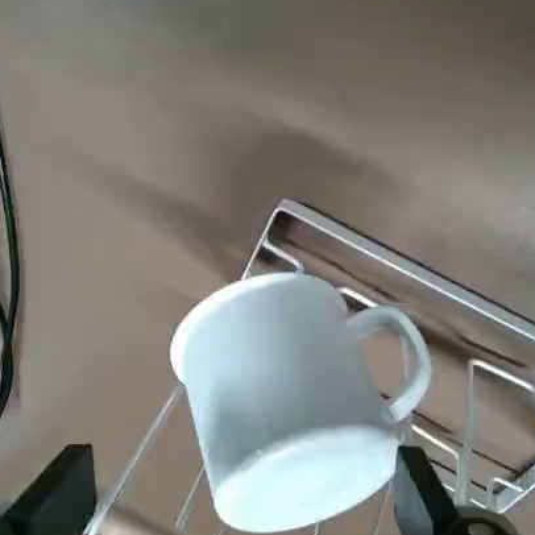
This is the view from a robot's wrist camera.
the white cup depth estimate (mm): 158
width across the white cup (mm): 90
